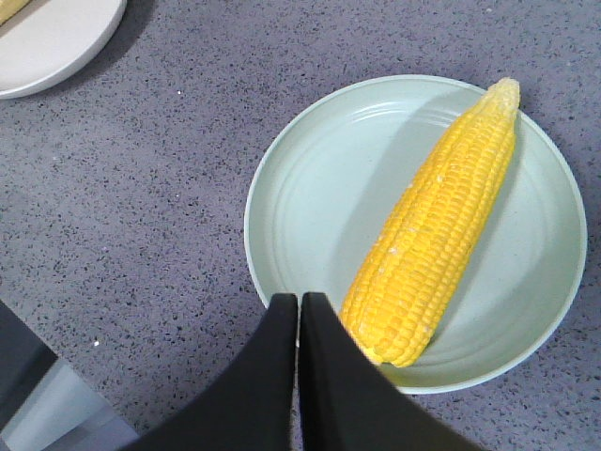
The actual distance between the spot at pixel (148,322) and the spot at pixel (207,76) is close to 7 inches.
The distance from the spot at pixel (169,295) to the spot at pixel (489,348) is 7 inches.
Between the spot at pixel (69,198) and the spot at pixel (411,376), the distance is 10 inches.
